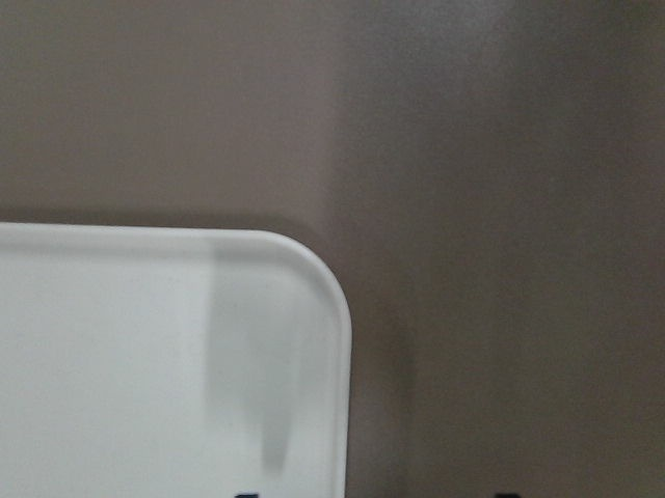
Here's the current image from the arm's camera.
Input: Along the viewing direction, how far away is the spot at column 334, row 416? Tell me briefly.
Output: It's roughly 16.8 cm from the lens.
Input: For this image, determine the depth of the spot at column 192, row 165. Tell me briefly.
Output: The camera is 18.5 cm from the spot at column 192, row 165.
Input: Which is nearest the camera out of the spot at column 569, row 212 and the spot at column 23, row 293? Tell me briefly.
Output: Should be the spot at column 569, row 212.
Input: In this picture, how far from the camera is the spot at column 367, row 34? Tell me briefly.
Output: 17.5 cm or so.
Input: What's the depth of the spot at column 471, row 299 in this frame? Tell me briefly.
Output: Depth: 16.4 cm.
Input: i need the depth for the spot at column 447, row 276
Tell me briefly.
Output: Approximately 16.6 cm.
